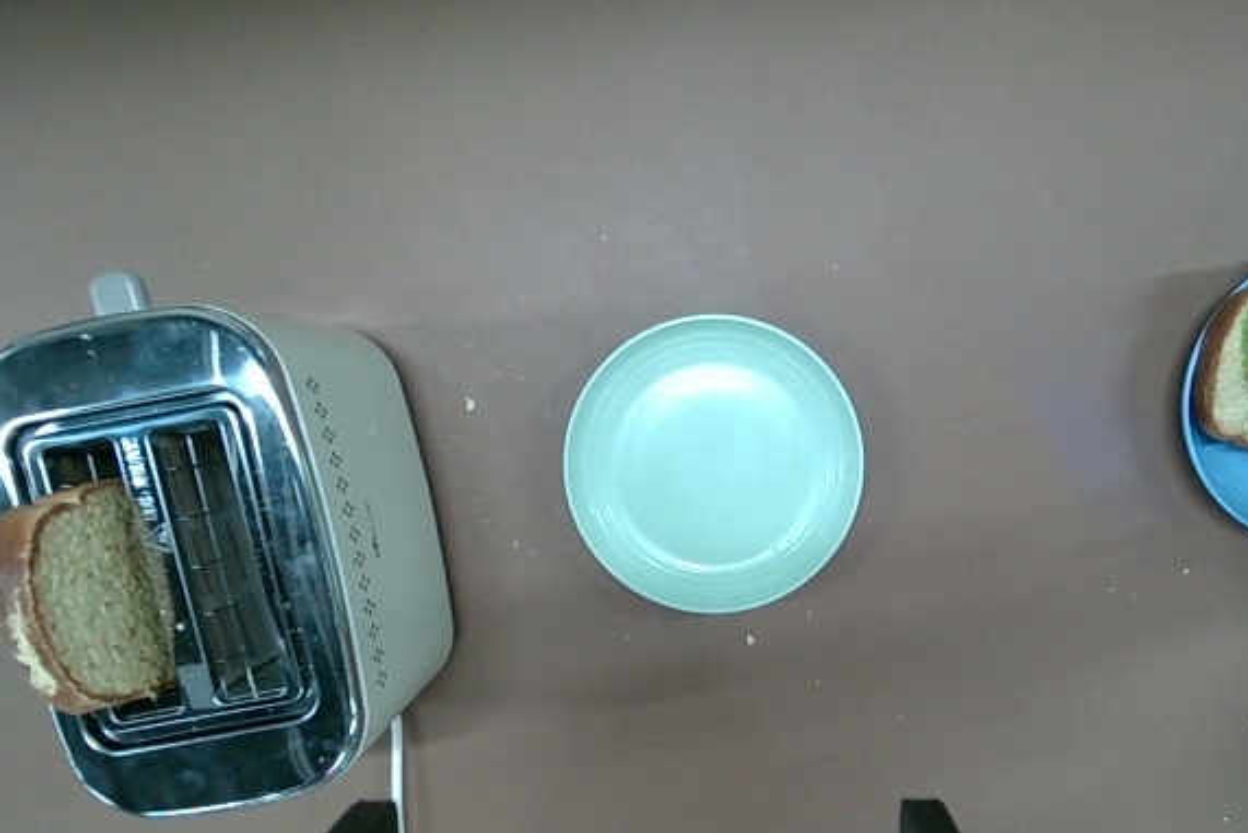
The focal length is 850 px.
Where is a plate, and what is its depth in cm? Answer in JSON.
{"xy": [711, 449], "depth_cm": 57.9}
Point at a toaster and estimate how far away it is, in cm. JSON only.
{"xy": [258, 438], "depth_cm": 39.9}
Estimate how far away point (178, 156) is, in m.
0.559
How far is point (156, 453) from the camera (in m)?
0.402
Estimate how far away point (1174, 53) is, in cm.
55.4
